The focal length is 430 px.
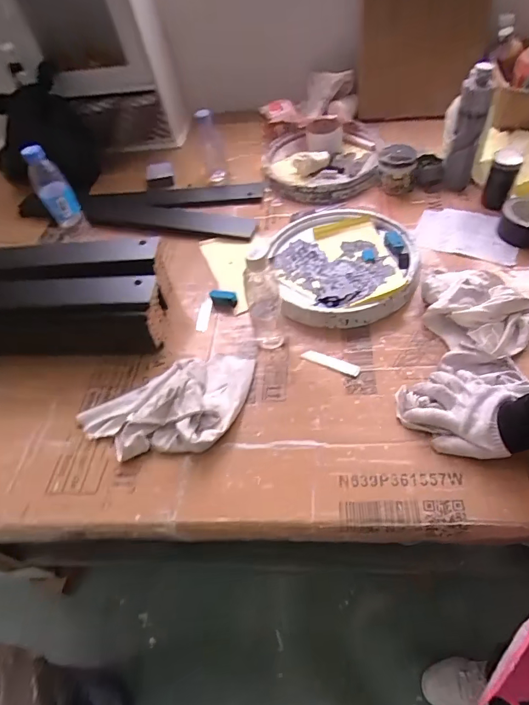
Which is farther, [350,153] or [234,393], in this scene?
[350,153]

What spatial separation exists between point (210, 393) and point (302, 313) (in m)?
0.206

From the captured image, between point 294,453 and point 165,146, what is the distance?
961mm

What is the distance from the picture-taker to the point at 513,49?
0.905 m

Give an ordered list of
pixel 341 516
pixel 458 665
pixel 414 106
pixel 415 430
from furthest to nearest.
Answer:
pixel 414 106, pixel 458 665, pixel 415 430, pixel 341 516

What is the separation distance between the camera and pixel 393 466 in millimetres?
560

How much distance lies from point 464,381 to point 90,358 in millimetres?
610

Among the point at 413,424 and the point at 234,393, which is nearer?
the point at 413,424

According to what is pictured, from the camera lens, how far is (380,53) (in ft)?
3.345

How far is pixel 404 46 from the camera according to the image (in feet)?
3.413

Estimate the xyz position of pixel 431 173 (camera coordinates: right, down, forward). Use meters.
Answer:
(0.359, -0.380, 0.900)

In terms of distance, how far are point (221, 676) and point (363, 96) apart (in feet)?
4.830

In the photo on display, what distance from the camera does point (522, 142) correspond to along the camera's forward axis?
0.872 m

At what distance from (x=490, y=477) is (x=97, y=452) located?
54.6cm

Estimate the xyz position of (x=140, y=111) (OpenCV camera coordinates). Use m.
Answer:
(-0.299, -0.593, 1.119)

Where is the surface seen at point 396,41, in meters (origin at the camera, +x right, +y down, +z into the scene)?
(0.316, -0.729, 1.014)

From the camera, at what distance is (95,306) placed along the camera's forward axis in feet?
2.307

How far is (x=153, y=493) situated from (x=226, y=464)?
0.339ft

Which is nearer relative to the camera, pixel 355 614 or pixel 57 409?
pixel 57 409

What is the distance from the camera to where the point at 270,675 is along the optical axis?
1.003 meters

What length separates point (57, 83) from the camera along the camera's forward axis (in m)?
1.048

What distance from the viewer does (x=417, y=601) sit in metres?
1.004

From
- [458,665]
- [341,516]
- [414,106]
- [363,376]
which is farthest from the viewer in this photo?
[414,106]
